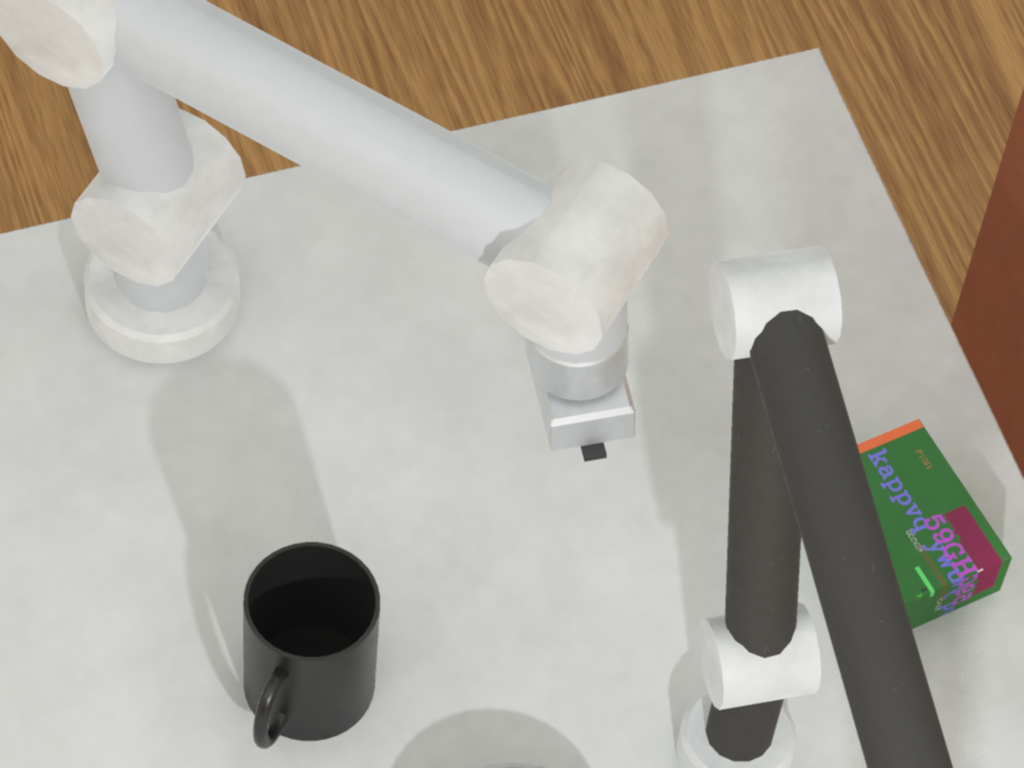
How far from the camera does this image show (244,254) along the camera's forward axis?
99.70 inches

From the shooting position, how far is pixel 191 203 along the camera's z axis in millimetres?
2361

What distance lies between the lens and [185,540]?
2.397 m

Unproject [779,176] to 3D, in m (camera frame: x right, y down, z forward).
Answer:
(0.202, -0.157, 2.604)

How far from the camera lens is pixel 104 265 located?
2.477 m

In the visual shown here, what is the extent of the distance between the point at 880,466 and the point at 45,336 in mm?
605

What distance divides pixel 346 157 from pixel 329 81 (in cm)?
5.1

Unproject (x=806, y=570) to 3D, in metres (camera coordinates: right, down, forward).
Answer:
(0.207, 0.131, 2.417)

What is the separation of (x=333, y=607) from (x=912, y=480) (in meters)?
0.416

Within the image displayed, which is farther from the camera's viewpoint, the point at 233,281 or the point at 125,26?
the point at 233,281

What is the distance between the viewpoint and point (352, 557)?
7.442 feet

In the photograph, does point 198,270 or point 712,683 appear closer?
point 712,683

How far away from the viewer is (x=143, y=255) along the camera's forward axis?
93.36 inches

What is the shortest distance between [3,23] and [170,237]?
0.655 feet

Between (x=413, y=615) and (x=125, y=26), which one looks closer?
(x=125, y=26)

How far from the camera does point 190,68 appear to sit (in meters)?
2.207

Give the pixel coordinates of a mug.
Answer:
(309, 621)

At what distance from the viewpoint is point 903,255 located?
2.571 m
